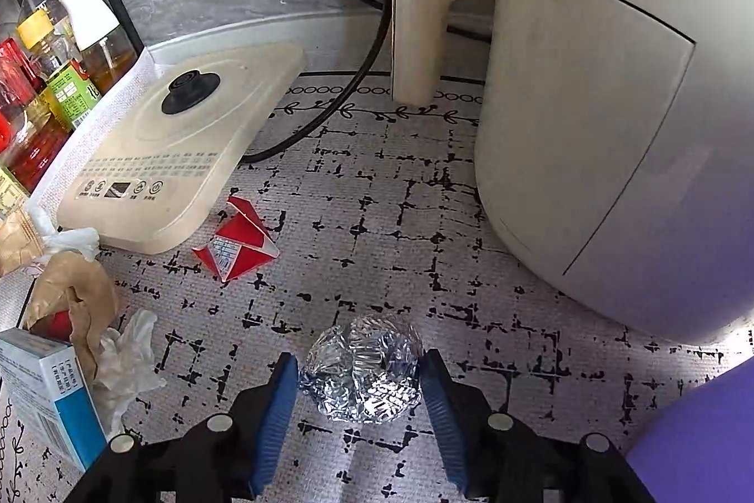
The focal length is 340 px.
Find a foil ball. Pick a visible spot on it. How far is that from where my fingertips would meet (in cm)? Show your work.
Where the fingertips would meet: at (360, 364), depth ≈ 12.9 cm
Foil ball: at (358, 374), depth ≈ 11.1 cm
Forward = object depth - fingertip depth = 11.1 - 12.9 = -1.8 cm
Right of the fingertips ≈ -0.1 cm
Down from the fingertips ≈ -0.1 cm
Distance = sqrt(forward^2 + right^2 + down^2) = sqrt((-1.8)^2 + (-0.1)^2 + (-0.1)^2) = 1.8 cm
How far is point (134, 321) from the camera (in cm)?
15.3
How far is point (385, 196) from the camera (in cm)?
19.1
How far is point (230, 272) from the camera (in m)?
0.18
